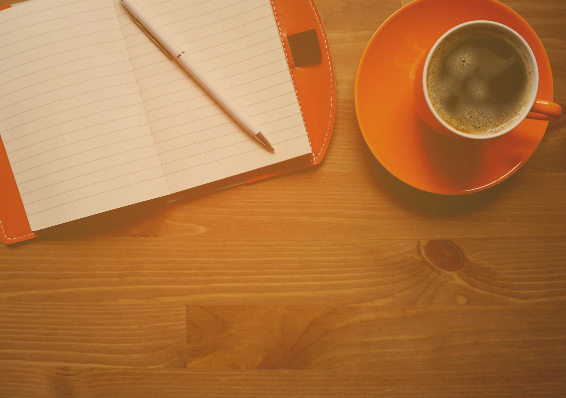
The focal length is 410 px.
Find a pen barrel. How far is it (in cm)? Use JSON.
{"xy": [217, 94], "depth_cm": 30.2}
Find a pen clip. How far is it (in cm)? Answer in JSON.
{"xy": [147, 32], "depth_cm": 30.6}
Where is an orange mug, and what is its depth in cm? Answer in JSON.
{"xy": [448, 130], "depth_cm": 26.4}
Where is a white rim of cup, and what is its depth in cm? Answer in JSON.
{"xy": [532, 89], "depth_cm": 26.5}
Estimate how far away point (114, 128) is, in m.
0.30
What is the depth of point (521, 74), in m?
0.27
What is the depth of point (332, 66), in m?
0.31
